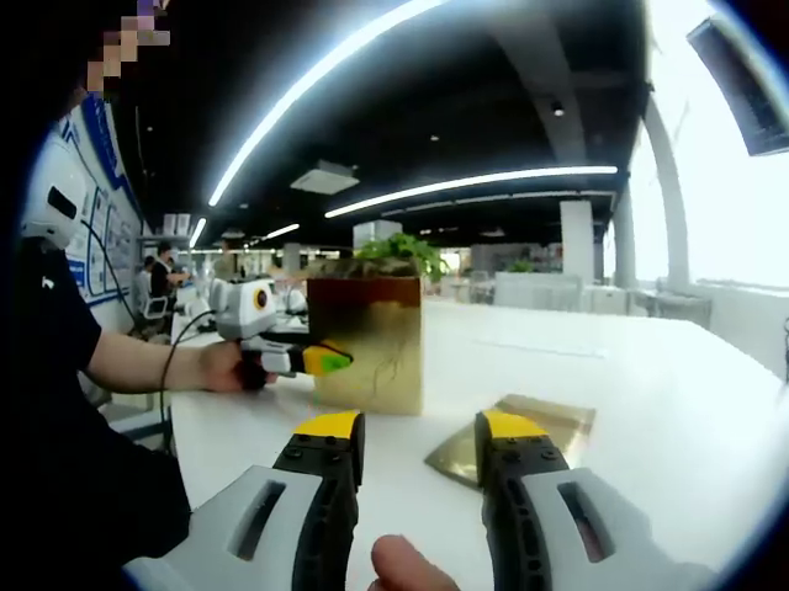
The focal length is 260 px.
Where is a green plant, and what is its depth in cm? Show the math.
Pixel: (401, 245)
Edge pixels: (370, 242), (446, 265)
Size in the image = sqrt((446 - 370)^2 + (265 - 242)^2) = 79 px
Actual size ≈ 32.2 cm
Depth = focal length * actual size / size in the image = 260 * 32.2 / 79 = 106.0 cm
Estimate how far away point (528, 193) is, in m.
4.793
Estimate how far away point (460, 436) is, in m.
0.223
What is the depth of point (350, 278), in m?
0.256
